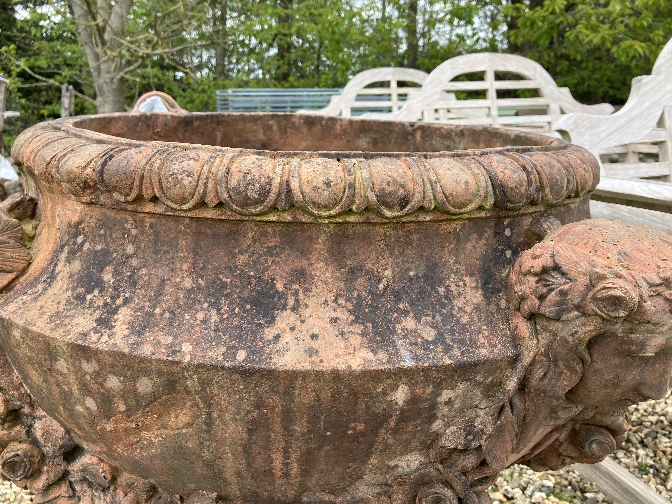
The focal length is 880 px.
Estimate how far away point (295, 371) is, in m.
2.149
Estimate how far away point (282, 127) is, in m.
3.148
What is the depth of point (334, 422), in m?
2.191
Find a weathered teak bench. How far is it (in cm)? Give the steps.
Pixel: (492, 95)
Edges: (367, 115), (611, 107)
Apparent size = sqrt((611 - 367)^2 + (115 - 107)^2) = 244 px
Physical size: about 115.0 cm
Distance from the camera = focal length * physical size / apparent size = 880 * 115.0 / 244 = 414.8 cm
